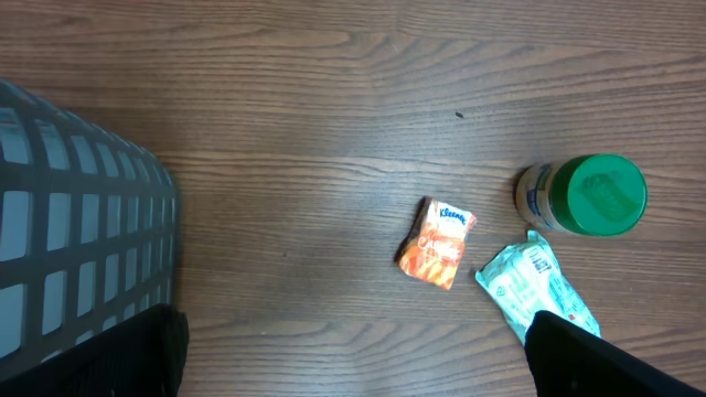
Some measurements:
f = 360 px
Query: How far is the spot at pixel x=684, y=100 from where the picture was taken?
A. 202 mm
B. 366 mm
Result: B
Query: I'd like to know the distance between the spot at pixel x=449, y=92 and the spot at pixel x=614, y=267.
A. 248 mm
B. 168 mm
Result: A
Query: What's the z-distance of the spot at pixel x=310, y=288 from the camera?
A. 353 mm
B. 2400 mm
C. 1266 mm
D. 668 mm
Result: A
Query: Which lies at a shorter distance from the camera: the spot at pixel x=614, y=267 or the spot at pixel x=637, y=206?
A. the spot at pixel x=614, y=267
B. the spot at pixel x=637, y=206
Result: B
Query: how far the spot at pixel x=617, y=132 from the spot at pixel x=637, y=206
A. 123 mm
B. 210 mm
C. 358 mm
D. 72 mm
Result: A
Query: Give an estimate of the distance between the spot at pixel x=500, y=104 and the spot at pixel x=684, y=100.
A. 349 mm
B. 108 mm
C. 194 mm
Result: C
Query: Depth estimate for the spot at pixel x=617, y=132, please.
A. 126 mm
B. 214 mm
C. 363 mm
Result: C
